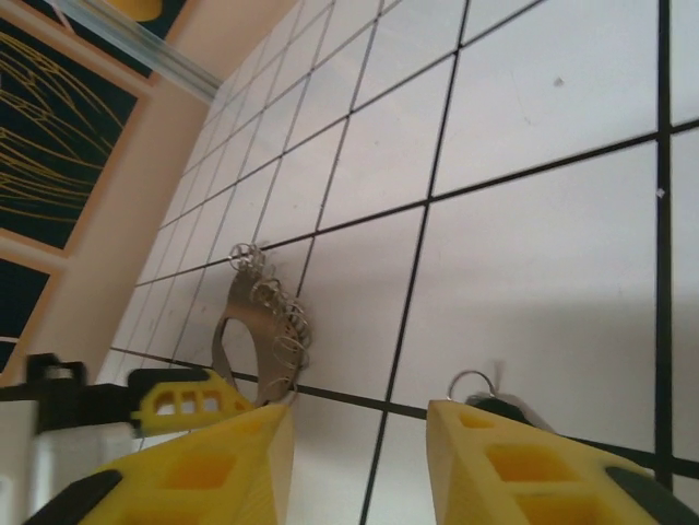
Question: Relative to the gripper, how far over to the left or right is the key near x=497, y=405 (m)?
Answer: Right: 0.047m

Question: How far ahead along the tool axis is the key near x=497, y=405 from the TCP (m)?
Answer: Approximately 0.039m

